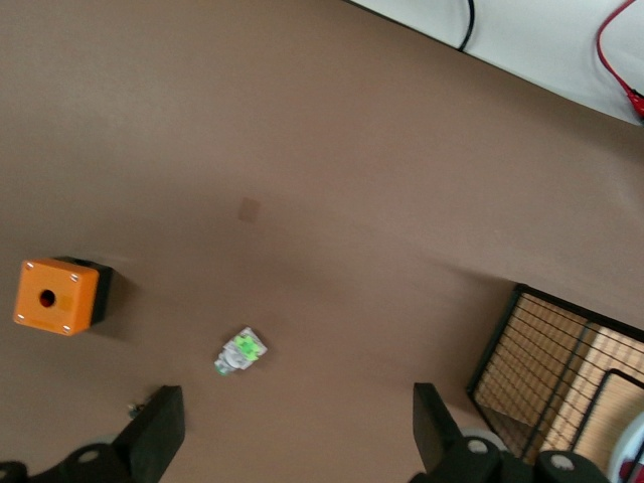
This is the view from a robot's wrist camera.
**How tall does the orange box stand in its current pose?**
6.5 centimetres.

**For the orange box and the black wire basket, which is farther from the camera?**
The orange box.

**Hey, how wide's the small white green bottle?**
3.8 centimetres.

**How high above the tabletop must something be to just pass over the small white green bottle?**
2.9 centimetres.

